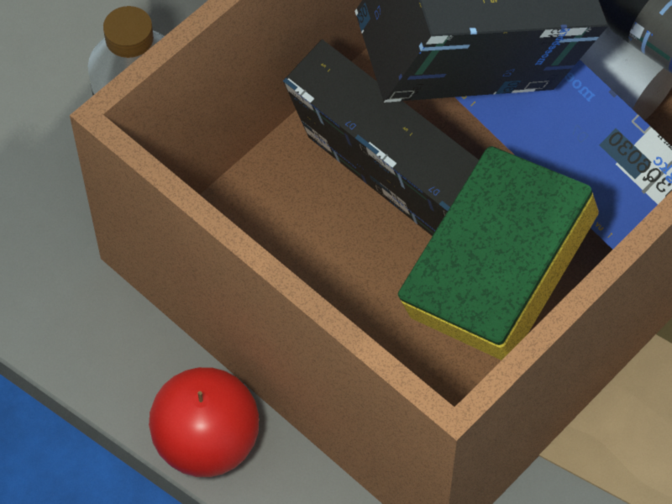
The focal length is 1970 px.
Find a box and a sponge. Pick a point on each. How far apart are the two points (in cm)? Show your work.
Box: at (475, 44), depth ≈ 112.3 cm
Sponge: at (499, 252), depth ≈ 114.0 cm
Gap across the image ≈ 12.0 cm
Depth gap = 114.0 - 112.3 = 1.7 cm
Straight-line distance = sqrt(gap across the image^2 + depth gap^2) = sqrt(12.0^2 + 1.7^2) = 12.1 cm
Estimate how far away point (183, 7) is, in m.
1.388
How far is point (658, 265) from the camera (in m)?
1.141
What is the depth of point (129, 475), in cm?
205.2
